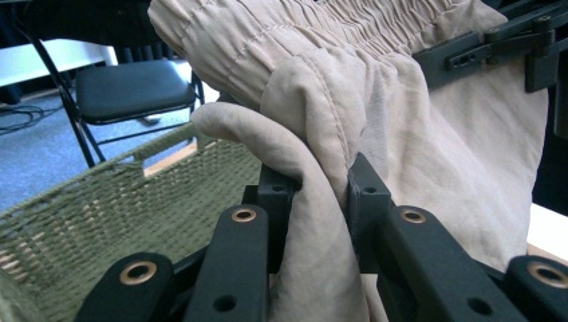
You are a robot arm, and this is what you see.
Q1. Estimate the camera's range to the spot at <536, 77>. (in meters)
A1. Roughly 0.170 meters.

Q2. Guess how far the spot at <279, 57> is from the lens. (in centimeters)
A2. Roughly 9.7 centimeters.

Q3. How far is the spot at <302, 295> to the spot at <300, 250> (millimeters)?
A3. Roughly 11 millimeters.

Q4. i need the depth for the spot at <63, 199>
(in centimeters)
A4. Roughly 27.4 centimeters.

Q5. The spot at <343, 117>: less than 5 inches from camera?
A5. Yep.

